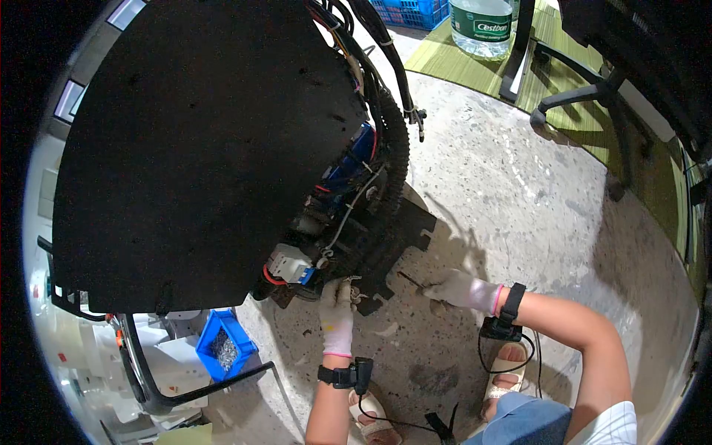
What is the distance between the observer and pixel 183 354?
58.5 centimetres

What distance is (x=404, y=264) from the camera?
0.562m

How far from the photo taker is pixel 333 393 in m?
0.294

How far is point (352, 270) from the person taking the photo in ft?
1.490

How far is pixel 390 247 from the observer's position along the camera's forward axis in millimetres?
461

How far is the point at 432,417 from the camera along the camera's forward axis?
40.0 cm

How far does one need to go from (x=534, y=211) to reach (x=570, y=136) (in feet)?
1.049

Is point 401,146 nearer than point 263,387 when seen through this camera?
Yes

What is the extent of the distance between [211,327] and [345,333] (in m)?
0.661

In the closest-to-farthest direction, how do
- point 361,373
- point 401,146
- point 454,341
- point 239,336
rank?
point 361,373, point 401,146, point 454,341, point 239,336

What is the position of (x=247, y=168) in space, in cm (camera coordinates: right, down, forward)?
(-21.2, -11.2, 33.7)

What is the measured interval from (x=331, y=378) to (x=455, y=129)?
660 mm

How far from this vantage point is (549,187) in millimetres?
481

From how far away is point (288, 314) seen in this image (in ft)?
2.060

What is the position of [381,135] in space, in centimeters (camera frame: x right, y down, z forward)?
(1.5, -17.4, 37.5)

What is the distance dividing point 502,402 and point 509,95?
2.576 ft

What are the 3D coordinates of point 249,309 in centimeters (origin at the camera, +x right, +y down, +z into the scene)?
(-42.0, 25.6, 67.3)

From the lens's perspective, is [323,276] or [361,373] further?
[323,276]

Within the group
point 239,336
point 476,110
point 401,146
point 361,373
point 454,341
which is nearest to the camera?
point 361,373

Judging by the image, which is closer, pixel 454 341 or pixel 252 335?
pixel 454 341

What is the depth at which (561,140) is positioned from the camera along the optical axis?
48.1cm

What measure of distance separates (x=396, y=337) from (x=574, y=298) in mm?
509

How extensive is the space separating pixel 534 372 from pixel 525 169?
22.09 inches
